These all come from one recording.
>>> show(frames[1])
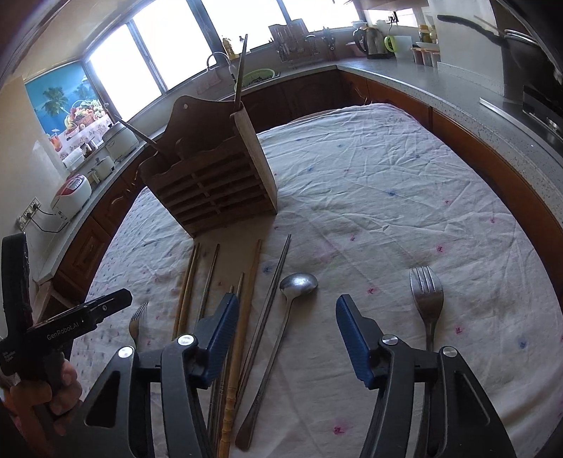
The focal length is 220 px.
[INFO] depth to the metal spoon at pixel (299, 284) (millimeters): 195
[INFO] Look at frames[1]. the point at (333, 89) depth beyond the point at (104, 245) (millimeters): 194
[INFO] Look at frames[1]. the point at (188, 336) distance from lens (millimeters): 75
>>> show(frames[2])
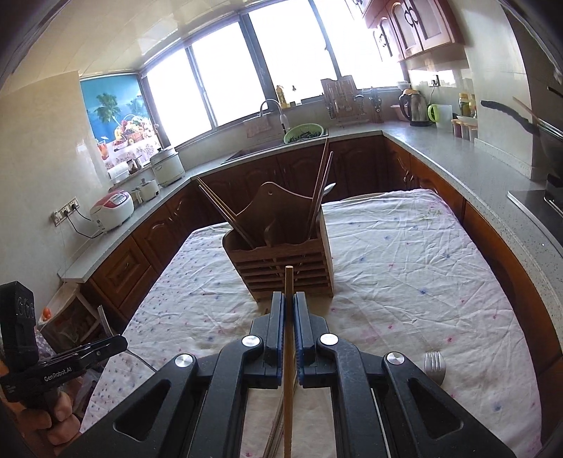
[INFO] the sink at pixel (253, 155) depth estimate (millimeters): 1432
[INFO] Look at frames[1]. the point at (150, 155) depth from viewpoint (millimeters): 1363
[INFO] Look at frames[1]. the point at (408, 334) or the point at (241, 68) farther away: point at (241, 68)
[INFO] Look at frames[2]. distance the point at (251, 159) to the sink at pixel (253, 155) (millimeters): 35
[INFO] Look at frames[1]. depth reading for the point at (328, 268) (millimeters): 204
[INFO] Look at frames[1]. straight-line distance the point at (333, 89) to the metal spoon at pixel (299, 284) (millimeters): 1297
